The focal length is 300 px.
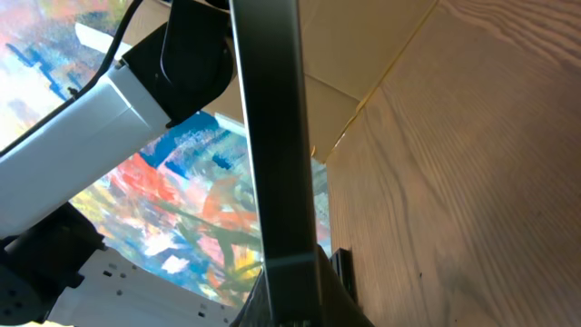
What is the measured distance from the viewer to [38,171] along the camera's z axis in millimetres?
216

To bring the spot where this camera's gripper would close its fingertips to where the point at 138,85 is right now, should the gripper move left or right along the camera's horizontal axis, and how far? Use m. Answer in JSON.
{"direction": "left", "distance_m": 0.098}

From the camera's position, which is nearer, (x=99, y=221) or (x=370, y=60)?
(x=370, y=60)

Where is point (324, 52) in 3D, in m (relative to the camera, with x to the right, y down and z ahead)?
(0.086, -0.258, 0.690)

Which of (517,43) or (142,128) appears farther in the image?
(517,43)

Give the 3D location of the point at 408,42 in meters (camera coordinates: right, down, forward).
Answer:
(0.269, -0.267, 0.650)

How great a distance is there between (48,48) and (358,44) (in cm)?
80.7

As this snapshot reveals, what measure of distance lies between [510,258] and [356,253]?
266 millimetres

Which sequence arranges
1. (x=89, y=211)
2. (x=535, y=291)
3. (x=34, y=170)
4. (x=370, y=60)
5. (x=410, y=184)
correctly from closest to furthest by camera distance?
1. (x=34, y=170)
2. (x=535, y=291)
3. (x=410, y=184)
4. (x=370, y=60)
5. (x=89, y=211)

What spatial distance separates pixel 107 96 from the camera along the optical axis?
19.3 centimetres

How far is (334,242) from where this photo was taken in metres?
0.602

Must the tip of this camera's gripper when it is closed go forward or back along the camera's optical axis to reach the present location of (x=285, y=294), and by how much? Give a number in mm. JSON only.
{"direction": "back", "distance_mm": 35}

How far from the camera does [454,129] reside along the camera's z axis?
40.1 centimetres

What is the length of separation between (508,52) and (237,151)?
695mm

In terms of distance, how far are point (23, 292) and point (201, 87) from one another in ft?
0.746

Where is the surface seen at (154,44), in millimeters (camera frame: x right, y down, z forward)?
(-86, -77, 189)

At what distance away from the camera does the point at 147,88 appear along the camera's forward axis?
0.636ft

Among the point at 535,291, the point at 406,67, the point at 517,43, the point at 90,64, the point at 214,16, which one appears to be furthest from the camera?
the point at 90,64

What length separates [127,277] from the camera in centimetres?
29.7

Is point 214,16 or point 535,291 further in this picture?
point 535,291

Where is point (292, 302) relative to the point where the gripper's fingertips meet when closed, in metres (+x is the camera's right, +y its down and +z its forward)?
(0.001, -0.006, -0.035)

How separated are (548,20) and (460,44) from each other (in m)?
0.141

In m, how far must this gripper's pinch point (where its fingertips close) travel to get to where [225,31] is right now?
0.164

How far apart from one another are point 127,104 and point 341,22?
57.4 centimetres

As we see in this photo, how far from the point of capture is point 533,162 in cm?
28.1

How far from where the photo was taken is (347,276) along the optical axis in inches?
19.30

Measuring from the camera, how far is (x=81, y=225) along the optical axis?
0.295 m
